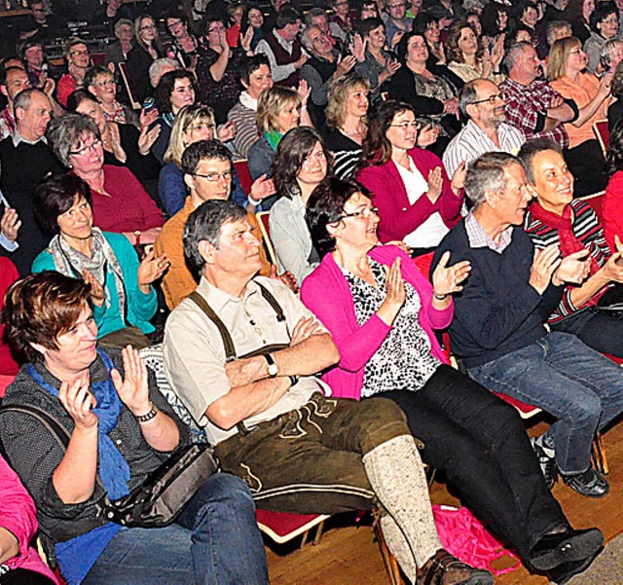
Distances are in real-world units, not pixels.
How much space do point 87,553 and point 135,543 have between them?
122 mm

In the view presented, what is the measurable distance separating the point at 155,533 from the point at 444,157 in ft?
9.30

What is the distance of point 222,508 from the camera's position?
2299 mm

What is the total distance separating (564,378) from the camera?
3072 mm

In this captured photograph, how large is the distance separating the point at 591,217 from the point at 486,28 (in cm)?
543

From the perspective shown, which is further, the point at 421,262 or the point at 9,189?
the point at 9,189

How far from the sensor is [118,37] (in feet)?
25.6

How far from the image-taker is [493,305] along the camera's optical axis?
3.11m

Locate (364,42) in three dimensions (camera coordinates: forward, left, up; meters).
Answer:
(6.80, -0.40, 1.90)

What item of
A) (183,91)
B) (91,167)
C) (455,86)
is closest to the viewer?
(91,167)

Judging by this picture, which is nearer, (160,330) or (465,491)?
(465,491)

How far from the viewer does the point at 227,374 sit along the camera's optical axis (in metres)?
2.60

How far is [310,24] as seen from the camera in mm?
6961

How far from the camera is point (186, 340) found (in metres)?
2.58

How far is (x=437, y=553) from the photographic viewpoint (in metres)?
2.47

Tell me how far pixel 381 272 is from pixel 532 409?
2.27 ft

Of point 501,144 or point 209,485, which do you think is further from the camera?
point 501,144

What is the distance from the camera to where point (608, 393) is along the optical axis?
3.10 meters

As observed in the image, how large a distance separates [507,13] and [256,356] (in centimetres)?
694

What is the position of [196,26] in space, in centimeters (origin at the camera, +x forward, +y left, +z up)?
(870, 112, 258)

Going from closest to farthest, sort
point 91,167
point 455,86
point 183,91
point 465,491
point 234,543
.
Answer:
point 234,543 → point 465,491 → point 91,167 → point 183,91 → point 455,86

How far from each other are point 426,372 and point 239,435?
0.72 m

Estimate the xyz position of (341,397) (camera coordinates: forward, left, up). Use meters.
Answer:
(2.82, -0.09, -0.33)
